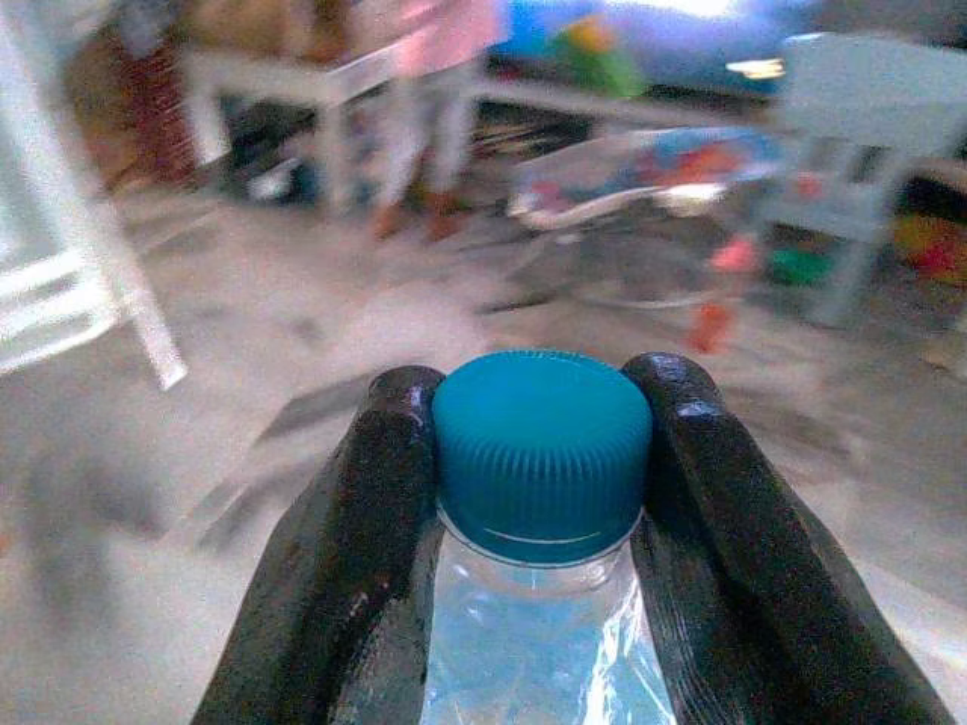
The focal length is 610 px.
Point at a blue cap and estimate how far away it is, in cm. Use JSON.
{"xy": [541, 431], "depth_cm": 7.3}
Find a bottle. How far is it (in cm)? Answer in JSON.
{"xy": [562, 550], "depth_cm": 7.6}
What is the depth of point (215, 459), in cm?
101.0
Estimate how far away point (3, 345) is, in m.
0.76
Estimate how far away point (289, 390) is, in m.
1.15
